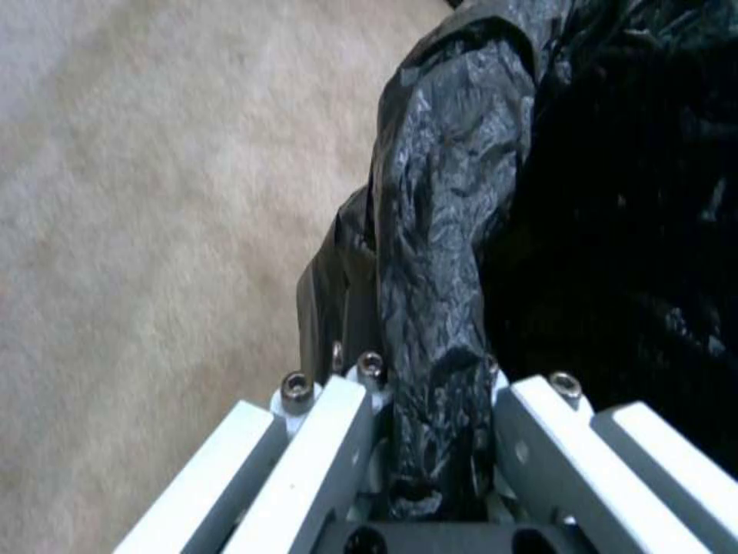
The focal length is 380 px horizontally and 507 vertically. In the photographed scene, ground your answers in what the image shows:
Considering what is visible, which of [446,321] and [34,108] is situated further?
[34,108]

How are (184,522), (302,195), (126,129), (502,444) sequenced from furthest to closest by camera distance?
(302,195) → (126,129) → (502,444) → (184,522)

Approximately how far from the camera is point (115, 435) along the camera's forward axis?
1.128ft

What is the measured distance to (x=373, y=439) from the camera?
0.094 metres

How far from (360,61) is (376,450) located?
83.2 centimetres

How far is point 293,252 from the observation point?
20.84 inches

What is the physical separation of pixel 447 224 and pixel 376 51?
87.3 cm

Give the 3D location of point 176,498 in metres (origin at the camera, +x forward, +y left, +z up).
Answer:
(0.065, 0.033, -0.029)

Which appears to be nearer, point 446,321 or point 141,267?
point 446,321

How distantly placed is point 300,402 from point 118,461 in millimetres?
338

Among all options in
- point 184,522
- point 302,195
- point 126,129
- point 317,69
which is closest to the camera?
point 184,522

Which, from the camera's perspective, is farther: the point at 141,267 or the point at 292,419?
the point at 141,267

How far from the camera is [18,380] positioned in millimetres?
325

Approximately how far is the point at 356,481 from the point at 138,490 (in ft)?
1.123

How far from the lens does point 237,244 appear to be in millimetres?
489

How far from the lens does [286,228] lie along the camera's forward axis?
1.775 feet

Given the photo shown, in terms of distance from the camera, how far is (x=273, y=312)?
0.477 m

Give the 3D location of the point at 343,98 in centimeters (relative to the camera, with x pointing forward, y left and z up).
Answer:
(74.1, 5.1, 26.1)

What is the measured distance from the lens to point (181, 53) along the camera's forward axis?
1.875ft

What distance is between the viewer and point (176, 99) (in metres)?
0.533

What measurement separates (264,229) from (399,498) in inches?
18.38

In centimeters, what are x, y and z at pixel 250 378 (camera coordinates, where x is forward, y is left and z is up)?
(42.9, 13.5, -8.7)

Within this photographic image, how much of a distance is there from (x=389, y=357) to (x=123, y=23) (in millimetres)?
638
